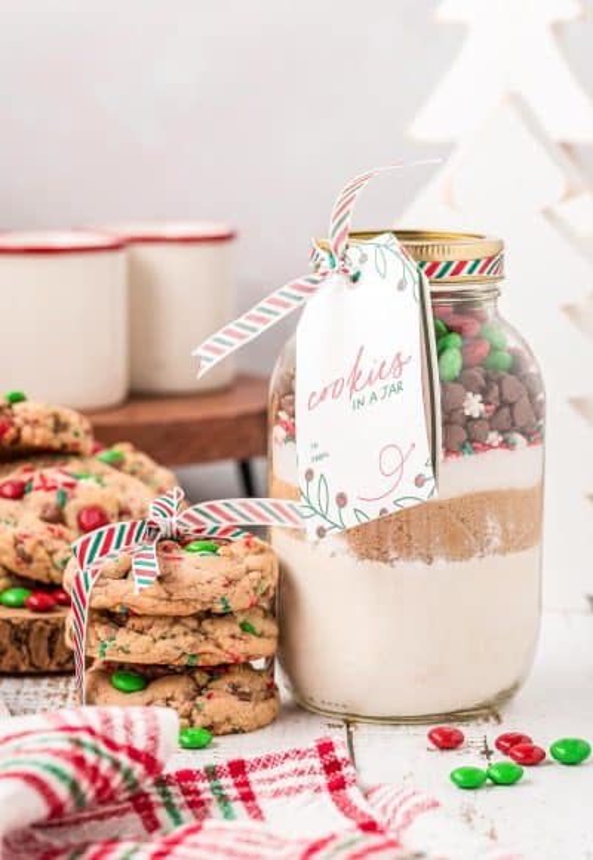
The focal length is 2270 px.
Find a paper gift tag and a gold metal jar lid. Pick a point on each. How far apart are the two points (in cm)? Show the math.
Paper gift tag: pixel (365, 393), depth ≈ 78.1 cm
Gold metal jar lid: pixel (449, 255), depth ≈ 78.9 cm
Gap across the image ≈ 5.7 cm
Depth gap = 78.9 - 78.1 = 0.8 cm
Distance = sqrt(gap across the image^2 + depth gap^2) = sqrt(5.7^2 + 0.8^2) = 5.8 cm
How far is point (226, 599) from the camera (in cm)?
78.9
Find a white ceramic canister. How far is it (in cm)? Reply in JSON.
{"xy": [177, 300], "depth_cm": 126.1}
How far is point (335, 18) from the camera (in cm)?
139.1
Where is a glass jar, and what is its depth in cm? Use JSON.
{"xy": [439, 552], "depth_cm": 79.4}
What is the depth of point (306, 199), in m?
1.429
